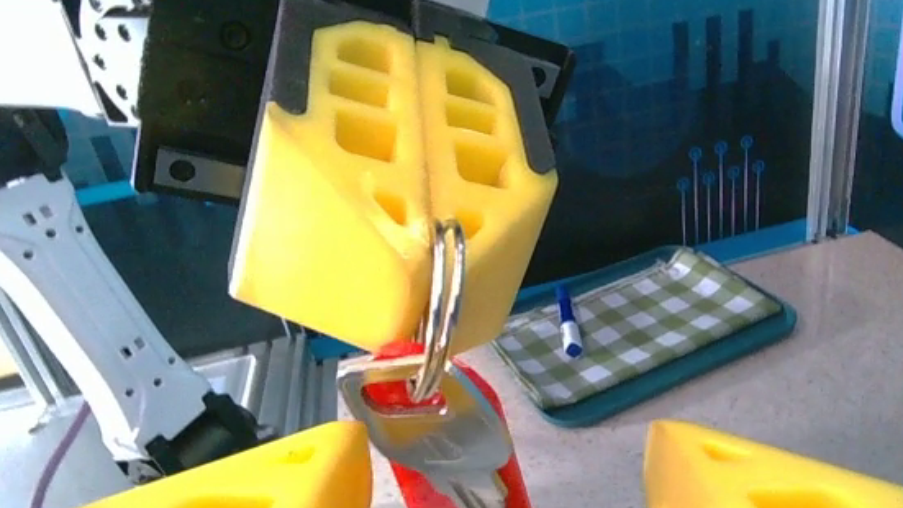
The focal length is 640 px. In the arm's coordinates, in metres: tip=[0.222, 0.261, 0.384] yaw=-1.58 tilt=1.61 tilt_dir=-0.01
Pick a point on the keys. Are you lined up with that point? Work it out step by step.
Keys: pixel (438, 435)
Where the gripper would land if lowered straight down: (506, 453)
Offset right in the picture ≈ -0.009 m
Offset up in the picture ≈ -0.001 m
Picture right, in the arm's axes = (cos(yaw), sin(yaw)) = (cos(-1.58), sin(-1.58)) = (-0.009, -1.000)
Picture up, in the arm's axes = (-sin(yaw), cos(yaw)) = (1.000, -0.009)
Move = offset right · picture right + offset up · picture up = -0.009 · (-0.009, -1.000) + (-0.001) · (1.000, -0.009) = (-0.001, 0.009) m
Target = tip + move = (0.222, 0.261) + (-0.001, 0.009) = (0.221, 0.270) m
Distance to move = √((-0.001)² + 0.009²) = 0.009 m
Lined up (within 0.02 m)? 0.009 < 0.02, so yes
